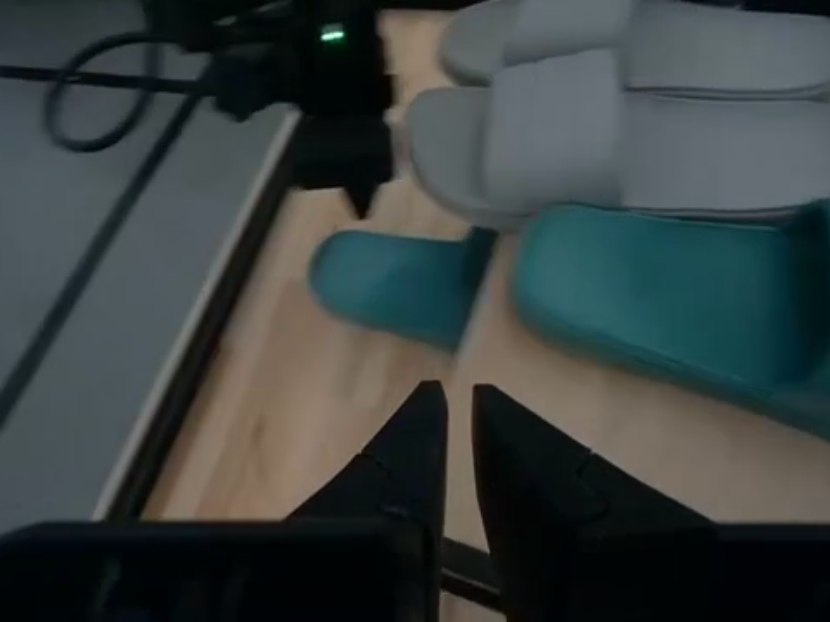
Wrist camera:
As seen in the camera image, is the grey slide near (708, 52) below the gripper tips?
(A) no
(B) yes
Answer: (A)
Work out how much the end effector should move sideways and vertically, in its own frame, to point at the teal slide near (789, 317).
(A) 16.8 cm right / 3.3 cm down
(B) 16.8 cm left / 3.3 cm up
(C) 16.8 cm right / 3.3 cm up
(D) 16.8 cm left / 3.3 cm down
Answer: (A)
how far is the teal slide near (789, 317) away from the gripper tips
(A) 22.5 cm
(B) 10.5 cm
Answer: (A)
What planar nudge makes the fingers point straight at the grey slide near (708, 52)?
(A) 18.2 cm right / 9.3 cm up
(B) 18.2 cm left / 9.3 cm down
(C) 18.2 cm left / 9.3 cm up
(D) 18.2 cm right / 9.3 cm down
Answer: (A)
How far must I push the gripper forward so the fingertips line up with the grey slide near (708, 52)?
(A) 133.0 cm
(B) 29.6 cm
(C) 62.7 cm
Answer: (B)
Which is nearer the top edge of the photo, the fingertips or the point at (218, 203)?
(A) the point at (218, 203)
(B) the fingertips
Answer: (A)
